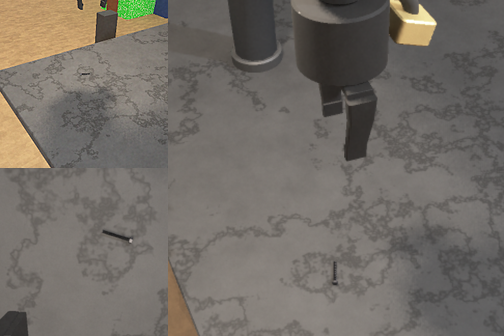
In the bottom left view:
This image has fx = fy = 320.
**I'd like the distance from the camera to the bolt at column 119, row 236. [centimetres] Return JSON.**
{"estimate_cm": 32.6}

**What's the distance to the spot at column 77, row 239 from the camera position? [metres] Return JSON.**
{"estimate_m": 0.335}

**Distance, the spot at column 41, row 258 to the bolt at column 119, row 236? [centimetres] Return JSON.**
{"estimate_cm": 8.6}

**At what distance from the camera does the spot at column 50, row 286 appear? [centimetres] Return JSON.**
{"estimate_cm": 35.3}

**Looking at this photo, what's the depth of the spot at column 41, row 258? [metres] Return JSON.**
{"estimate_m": 0.344}

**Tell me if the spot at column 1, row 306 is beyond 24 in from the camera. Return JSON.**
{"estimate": false}

